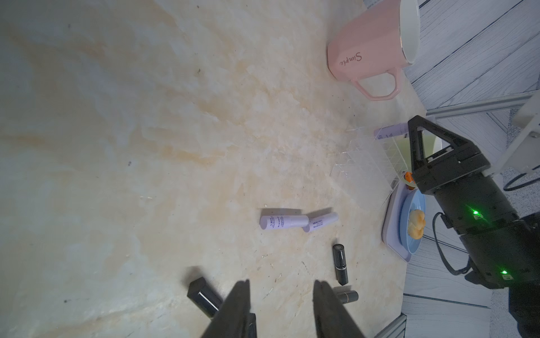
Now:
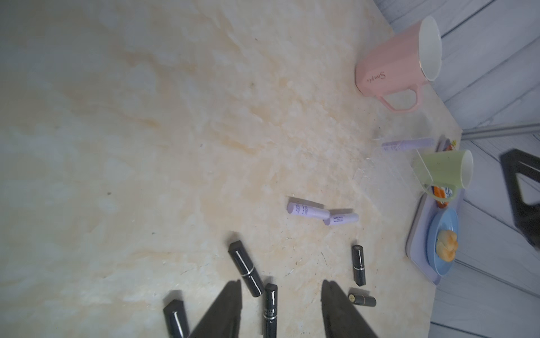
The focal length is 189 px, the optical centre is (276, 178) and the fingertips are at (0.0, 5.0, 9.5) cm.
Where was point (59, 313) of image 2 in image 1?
out of view
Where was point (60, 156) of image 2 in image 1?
out of view
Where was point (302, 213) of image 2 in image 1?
[278, 226]
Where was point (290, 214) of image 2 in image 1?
[264, 230]
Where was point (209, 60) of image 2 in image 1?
[128, 37]
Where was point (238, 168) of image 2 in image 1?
[190, 185]
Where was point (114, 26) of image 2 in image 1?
out of view
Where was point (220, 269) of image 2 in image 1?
[180, 317]
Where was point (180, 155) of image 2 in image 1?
[96, 181]
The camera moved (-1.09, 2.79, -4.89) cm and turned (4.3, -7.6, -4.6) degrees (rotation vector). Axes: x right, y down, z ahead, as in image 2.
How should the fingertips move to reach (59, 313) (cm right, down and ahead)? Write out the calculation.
Same point in image 1: out of view, so can't triangulate
Estimated depth ≈ 16.3 cm
Right of the camera ≈ -18.8 cm
Down from the camera ≈ 10.9 cm
From the fingertips = (right, down, depth) − fingertips = (-18.8, 10.9, 16.3) − (0.0, 5.0, 9.5) = (-18.8, 5.9, 6.8) cm
Is that point where the fingertips would close? no
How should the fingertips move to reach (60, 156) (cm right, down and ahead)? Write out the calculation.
Same point in image 1: out of view, so can't triangulate
Estimated depth ≈ 15.9 cm
Right of the camera = (x − centre x) × depth / focal length = (60 − 276) × 15.9 / 189 = -18.2 cm
Down from the camera = (y − centre y) × depth / focal length = (156 − 178) × 15.9 / 189 = -1.9 cm
From the fingertips = (right, down, depth) − fingertips = (-18.2, -1.9, 15.9) − (0.0, 5.0, 9.5) = (-18.2, -6.9, 6.4) cm
Is that point where the fingertips would close? no
